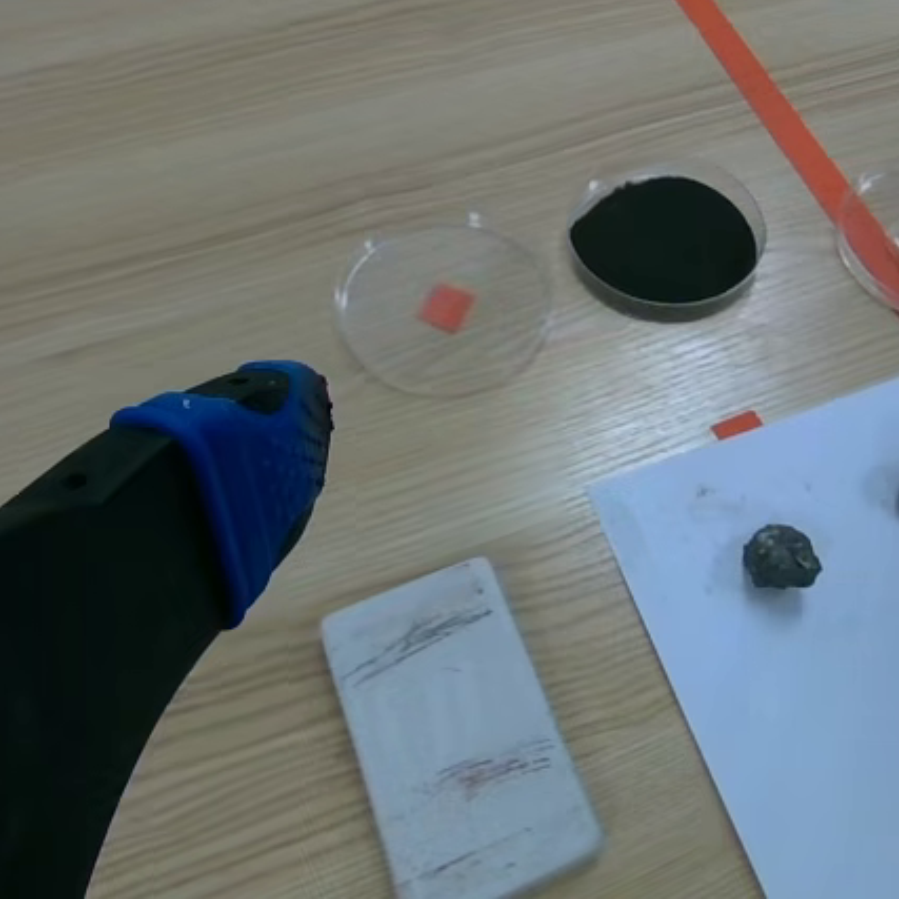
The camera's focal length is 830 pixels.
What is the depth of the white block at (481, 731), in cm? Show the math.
Physical size: about 6.1 cm
Edge pixels: (362, 779), (548, 705)
Size in the image = sqrt((548 - 362)^2 + (779 - 705)^2) = 200 px
Depth = focal length * physical size / size in the image = 830 * 6.1 / 200 = 25.3 cm
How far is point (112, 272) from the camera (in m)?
0.362
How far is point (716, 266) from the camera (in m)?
0.367
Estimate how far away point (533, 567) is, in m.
0.300
